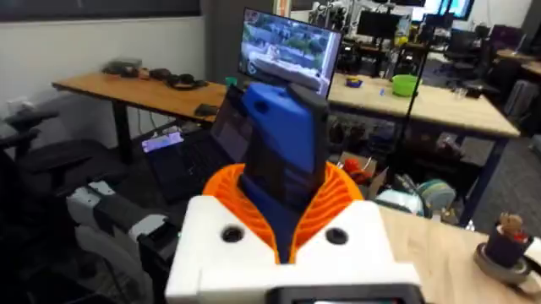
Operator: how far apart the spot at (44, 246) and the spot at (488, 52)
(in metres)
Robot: 6.66 meters.
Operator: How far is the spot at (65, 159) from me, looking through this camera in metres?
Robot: 1.37 meters.
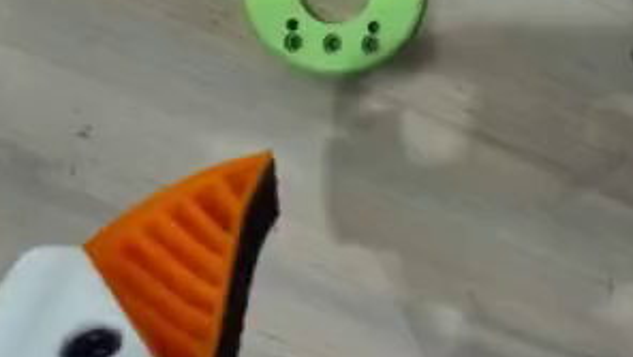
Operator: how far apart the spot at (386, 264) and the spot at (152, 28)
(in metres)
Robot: 0.17 meters.
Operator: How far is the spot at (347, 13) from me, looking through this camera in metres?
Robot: 0.39 meters.
